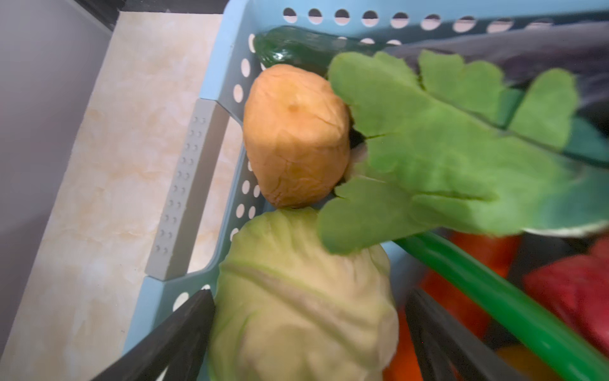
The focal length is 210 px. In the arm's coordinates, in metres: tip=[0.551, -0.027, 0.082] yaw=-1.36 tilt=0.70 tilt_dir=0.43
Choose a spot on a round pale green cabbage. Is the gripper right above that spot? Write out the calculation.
Round pale green cabbage: at (297, 329)
Going straight down, the gripper lands at: (306, 304)
Error right in the image ≈ 0.000 m
Error up in the image ≈ -0.002 m
Image right, in the arm's axes = (cos(yaw), sin(yaw)) = (cos(-1.36), sin(-1.36)) = (0.209, -0.978)
Image up, in the arm's axes = (-sin(yaw), cos(yaw)) = (0.978, 0.209)
Move = error right · image right + error up · image up = 0.000 · (0.209, -0.978) + (-0.002) · (0.978, 0.209) = (-0.002, 0.000) m
Goal = tip + move = (0.551, -0.027) + (-0.002, 0.000) = (0.549, -0.027) m
Length of the move = √((-0.002)² + 0.000²) = 0.002 m
Lined up (within 0.02 m)? 0.002 < 0.02, so yes
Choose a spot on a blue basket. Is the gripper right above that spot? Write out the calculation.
Blue basket: at (230, 65)
Going straight down, the gripper lands at: (306, 304)
Error right in the image ≈ -0.037 m
Error up in the image ≈ 0.106 m
Image right, in the arm's axes = (cos(yaw), sin(yaw)) = (cos(-1.36), sin(-1.36)) = (0.209, -0.978)
Image up, in the arm's axes = (-sin(yaw), cos(yaw)) = (0.978, 0.209)
Move = error right · image right + error up · image up = -0.037 · (0.209, -0.978) + 0.106 · (0.978, 0.209) = (0.096, 0.058) m
Goal = tip + move = (0.551, -0.027) + (0.096, 0.058) = (0.647, 0.031) m
Length of the move = √(0.096² + 0.058²) = 0.112 m
Lined up (within 0.02 m)? 0.112 ≥ 0.02, so no
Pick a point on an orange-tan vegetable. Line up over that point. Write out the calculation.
Orange-tan vegetable: at (297, 138)
Going straight down, the gripper lands at: (306, 304)
Error right in the image ≈ -0.003 m
Error up in the image ≈ 0.069 m
Image right, in the arm's axes = (cos(yaw), sin(yaw)) = (cos(-1.36), sin(-1.36)) = (0.209, -0.978)
Image up, in the arm's axes = (-sin(yaw), cos(yaw)) = (0.978, 0.209)
Move = error right · image right + error up · image up = -0.003 · (0.209, -0.978) + 0.069 · (0.978, 0.209) = (0.067, 0.017) m
Goal = tip + move = (0.551, -0.027) + (0.067, 0.017) = (0.618, -0.010) m
Length of the move = √(0.067² + 0.017²) = 0.069 m
Lined up to begin with (within 0.02 m)? 0.069 ≥ 0.02, so no
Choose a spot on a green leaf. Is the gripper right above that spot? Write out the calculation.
Green leaf: at (444, 148)
Going straight down, the gripper lands at: (306, 304)
Error right in the image ≈ 0.049 m
Error up in the image ≈ 0.053 m
Image right, in the arm's axes = (cos(yaw), sin(yaw)) = (cos(-1.36), sin(-1.36)) = (0.209, -0.978)
Image up, in the arm's axes = (-sin(yaw), cos(yaw)) = (0.978, 0.209)
Move = error right · image right + error up · image up = 0.049 · (0.209, -0.978) + 0.053 · (0.978, 0.209) = (0.062, -0.037) m
Goal = tip + move = (0.551, -0.027) + (0.062, -0.037) = (0.613, -0.064) m
Length of the move = √(0.062² + (-0.037)²) = 0.072 m
Lined up (within 0.02 m)? 0.072 ≥ 0.02, so no
